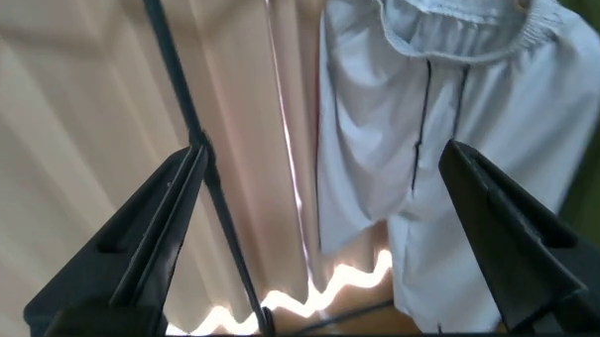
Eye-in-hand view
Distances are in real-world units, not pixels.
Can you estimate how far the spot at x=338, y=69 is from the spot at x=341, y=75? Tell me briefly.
Looks like 0.009 metres.

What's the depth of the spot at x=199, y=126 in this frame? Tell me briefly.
The depth is 0.461 metres.

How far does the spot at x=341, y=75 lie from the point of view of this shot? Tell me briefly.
About 0.430 metres from the camera.

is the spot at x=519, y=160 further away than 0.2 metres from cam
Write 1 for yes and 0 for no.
1

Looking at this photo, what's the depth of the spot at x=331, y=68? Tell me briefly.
The depth is 0.438 metres.

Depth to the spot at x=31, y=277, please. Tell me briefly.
0.717 metres or so.

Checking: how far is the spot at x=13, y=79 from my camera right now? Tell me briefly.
Looks like 0.464 metres.

